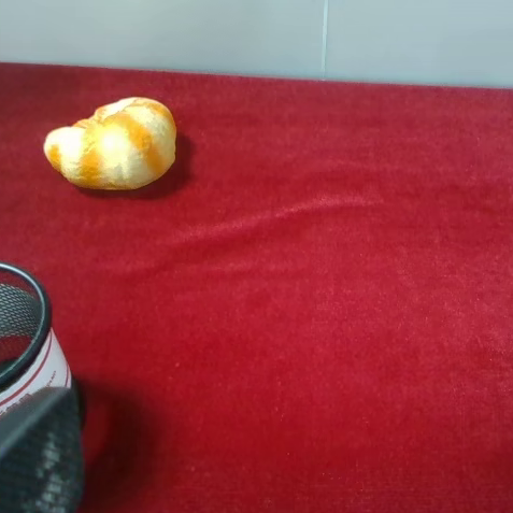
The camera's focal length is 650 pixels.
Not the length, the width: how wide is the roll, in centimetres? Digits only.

10

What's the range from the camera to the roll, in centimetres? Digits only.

52

